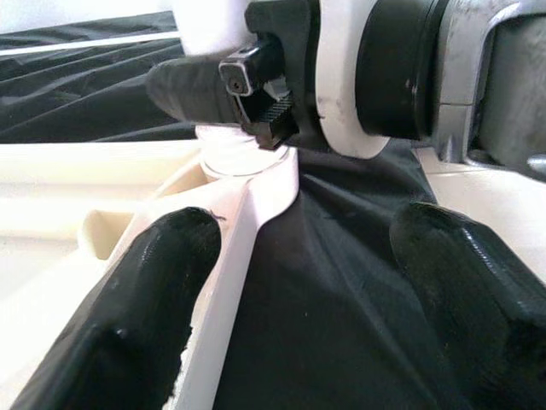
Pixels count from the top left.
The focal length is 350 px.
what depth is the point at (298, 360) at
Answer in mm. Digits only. 156
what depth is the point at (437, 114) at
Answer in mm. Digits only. 86
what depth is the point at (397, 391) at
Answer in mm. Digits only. 137
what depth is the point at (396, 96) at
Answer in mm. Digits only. 90
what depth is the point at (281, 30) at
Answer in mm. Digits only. 98
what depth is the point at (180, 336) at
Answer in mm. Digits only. 71
